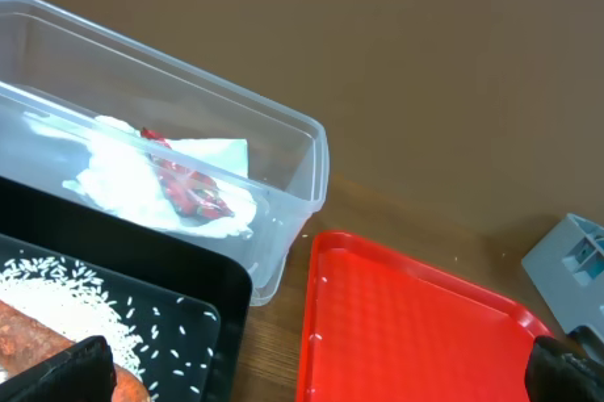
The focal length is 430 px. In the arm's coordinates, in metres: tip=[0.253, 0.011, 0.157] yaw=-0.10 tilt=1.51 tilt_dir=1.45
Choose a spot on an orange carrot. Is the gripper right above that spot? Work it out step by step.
Orange carrot: at (17, 342)
Spot straight below the gripper: below the image
Error right in the image ≈ -0.103 m
Error up in the image ≈ 0.084 m
Image right, in the arm's axes = (cos(yaw), sin(yaw)) = (cos(-0.10), sin(-0.10)) = (0.995, -0.100)
Image up, in the arm's axes = (-sin(yaw), cos(yaw)) = (0.100, 0.995)
Move = error right × image right + error up × image up = -0.103 × (0.995, -0.100) + 0.084 × (0.100, 0.995) = (-0.094, 0.094) m
Goal = tip + move = (0.253, 0.011) + (-0.094, 0.094) = (0.159, 0.105) m
Distance to move = √((-0.094)² + 0.094²) = 0.133 m
Lined up (within 0.02 m)? 0.133 ≥ 0.02, so no
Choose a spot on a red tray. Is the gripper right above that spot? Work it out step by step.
Red tray: at (418, 342)
Spot straight below the gripper: below the image
Error right in the image ≈ 0.174 m
Error up in the image ≈ 0.212 m
Image right, in the arm's axes = (cos(yaw), sin(yaw)) = (cos(-0.10), sin(-0.10)) = (0.995, -0.100)
Image up, in the arm's axes = (-sin(yaw), cos(yaw)) = (0.100, 0.995)
Move = error right × image right + error up × image up = 0.174 × (0.995, -0.100) + 0.212 × (0.100, 0.995) = (0.194, 0.194) m
Goal = tip + move = (0.253, 0.011) + (0.194, 0.194) = (0.447, 0.205) m
Distance to move = √(0.194² + 0.194²) = 0.274 m
Lined up (within 0.02 m)? 0.274 ≥ 0.02, so no
